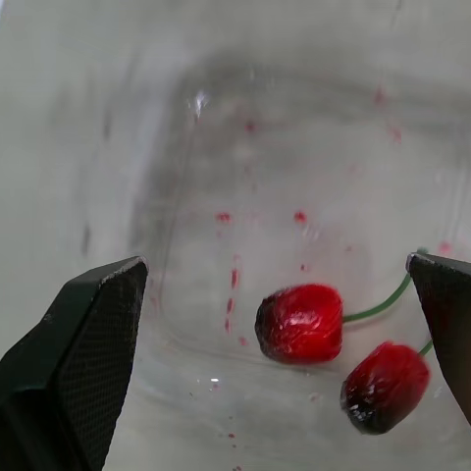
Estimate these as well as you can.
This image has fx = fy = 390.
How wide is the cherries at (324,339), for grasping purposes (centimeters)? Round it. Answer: 3 centimeters
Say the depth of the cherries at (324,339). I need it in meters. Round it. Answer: 0.12 meters
